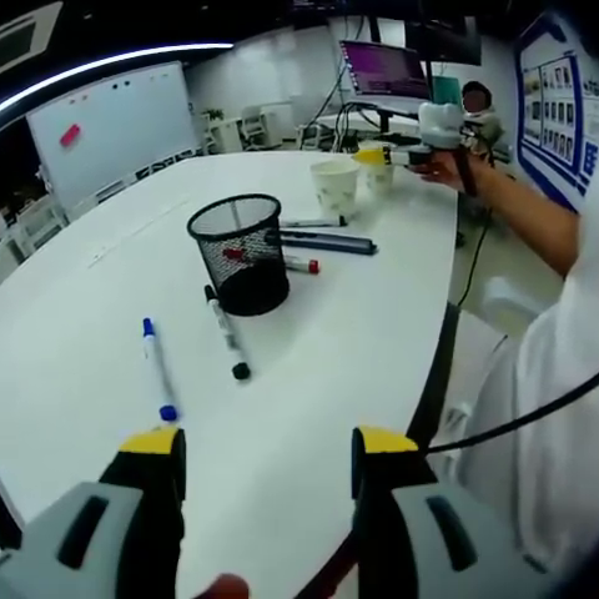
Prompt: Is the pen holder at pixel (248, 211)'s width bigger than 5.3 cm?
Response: yes

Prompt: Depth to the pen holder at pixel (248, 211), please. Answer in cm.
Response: 26.4

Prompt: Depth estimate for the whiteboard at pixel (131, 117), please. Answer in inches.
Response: 38.0

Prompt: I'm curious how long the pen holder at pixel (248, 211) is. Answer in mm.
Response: 126

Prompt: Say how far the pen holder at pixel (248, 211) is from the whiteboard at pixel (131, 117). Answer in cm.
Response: 131.0

